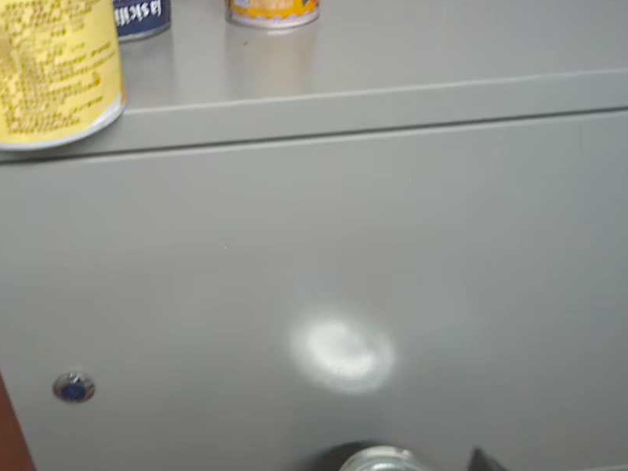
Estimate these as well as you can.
From the camera, the small round lock near x=74, y=387 is more distant than the spot at pixel x=449, y=81 by 54 millimetres.
From the viewpoint of this photo, the spot at pixel x=362, y=190 is 287 millimetres away.
Between the small round lock near x=74, y=387 and the spot at pixel x=546, y=177, the distance is 299 millimetres.
Of the spot at pixel x=546, y=177 and the spot at pixel x=430, y=84, the camera is farther from the spot at pixel x=546, y=177.
Of the spot at pixel x=276, y=318 and the spot at pixel x=234, y=116, nearest the camera position is the spot at pixel x=234, y=116.
In camera coordinates, the spot at pixel x=365, y=277 has a depth of 324 millimetres.
